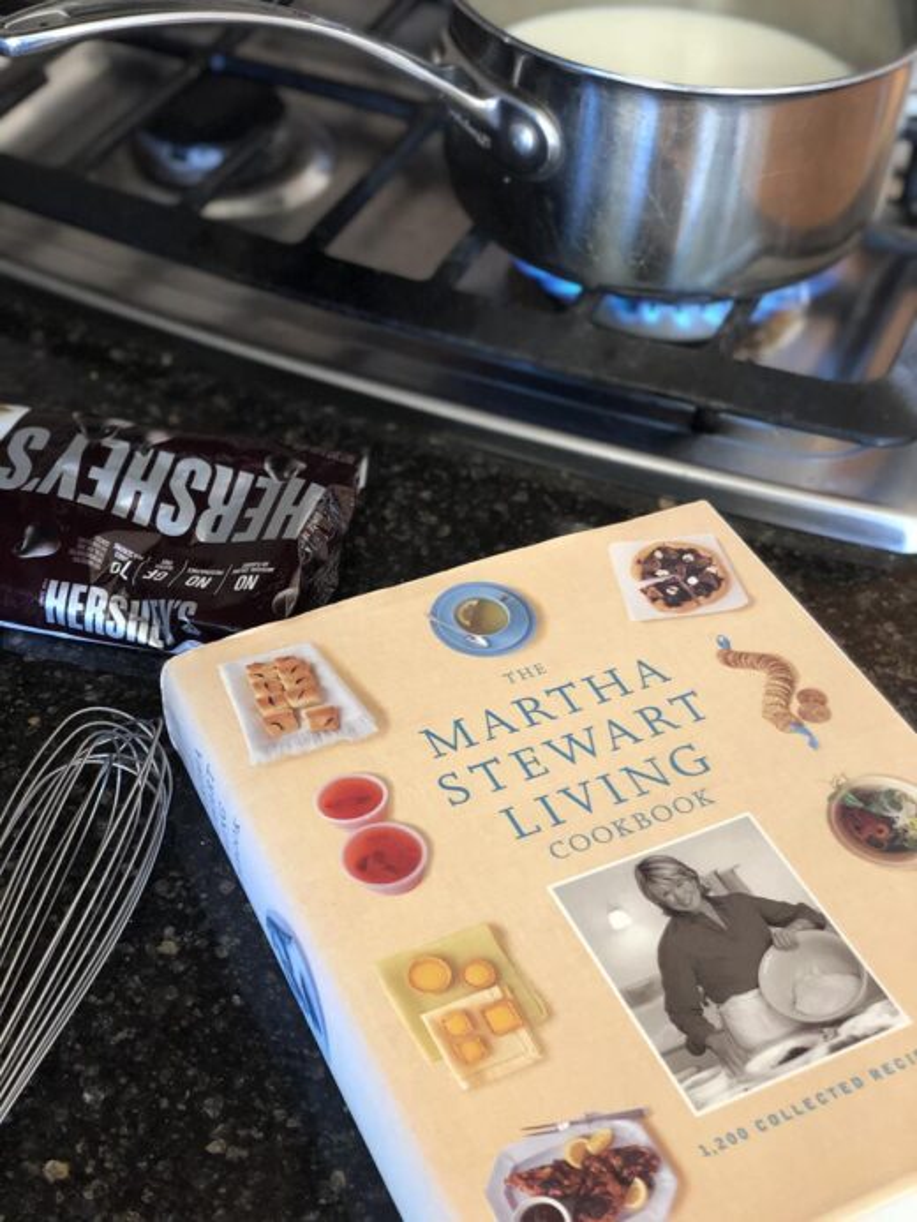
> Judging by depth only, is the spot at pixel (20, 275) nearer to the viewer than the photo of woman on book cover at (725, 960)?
Nope.
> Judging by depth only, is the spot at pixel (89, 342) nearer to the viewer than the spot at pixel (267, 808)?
Nope.
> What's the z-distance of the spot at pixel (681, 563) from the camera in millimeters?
Its depth is about 845 millimeters.
